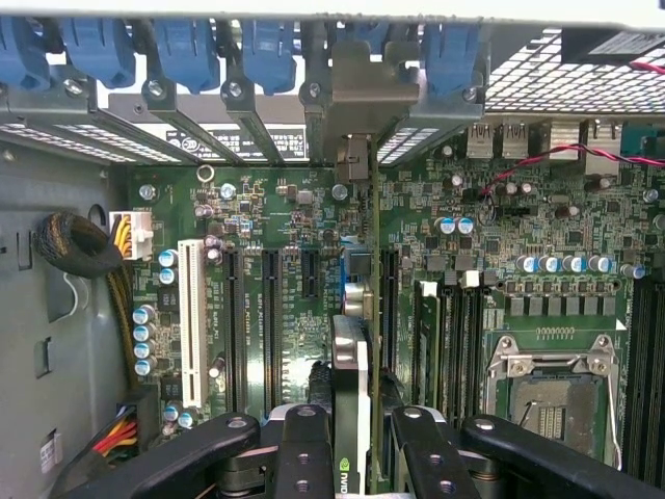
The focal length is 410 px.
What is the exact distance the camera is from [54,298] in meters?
0.16

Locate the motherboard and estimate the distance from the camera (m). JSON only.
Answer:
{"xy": [282, 218], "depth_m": 0.216}

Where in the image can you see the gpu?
[351, 365]

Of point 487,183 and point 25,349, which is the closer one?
point 25,349

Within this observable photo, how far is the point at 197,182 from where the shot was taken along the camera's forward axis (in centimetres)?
21.3

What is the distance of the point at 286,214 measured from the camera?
8.51 inches

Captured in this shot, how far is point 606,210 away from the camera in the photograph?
8.75 inches

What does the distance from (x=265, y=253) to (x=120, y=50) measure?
0.438ft

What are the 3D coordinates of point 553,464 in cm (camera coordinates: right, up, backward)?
(4.5, -4.3, -8.2)

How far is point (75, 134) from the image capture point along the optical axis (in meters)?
0.13

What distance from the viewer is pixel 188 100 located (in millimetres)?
106

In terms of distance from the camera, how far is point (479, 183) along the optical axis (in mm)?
216

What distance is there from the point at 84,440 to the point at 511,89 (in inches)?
9.18

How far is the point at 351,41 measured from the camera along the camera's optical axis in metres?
0.10

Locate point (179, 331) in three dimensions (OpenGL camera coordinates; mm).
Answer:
(-81, -41, -218)

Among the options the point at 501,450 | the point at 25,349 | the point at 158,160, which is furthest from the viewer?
the point at 158,160

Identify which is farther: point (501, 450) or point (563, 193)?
point (563, 193)

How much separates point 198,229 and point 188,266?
22 mm

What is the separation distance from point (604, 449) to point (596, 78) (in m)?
0.21
